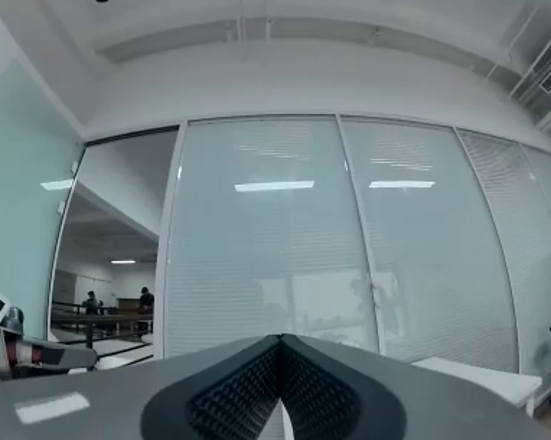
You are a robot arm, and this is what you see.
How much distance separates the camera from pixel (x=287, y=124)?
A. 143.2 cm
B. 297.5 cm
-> A
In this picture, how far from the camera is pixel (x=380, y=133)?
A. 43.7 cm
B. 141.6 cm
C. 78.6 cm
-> B
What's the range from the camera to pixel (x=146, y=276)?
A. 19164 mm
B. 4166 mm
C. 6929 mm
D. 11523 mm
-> B
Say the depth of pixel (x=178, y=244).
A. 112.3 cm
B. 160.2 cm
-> A
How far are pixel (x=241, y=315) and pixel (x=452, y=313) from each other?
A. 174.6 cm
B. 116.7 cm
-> B
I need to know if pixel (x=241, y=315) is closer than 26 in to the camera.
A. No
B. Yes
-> A
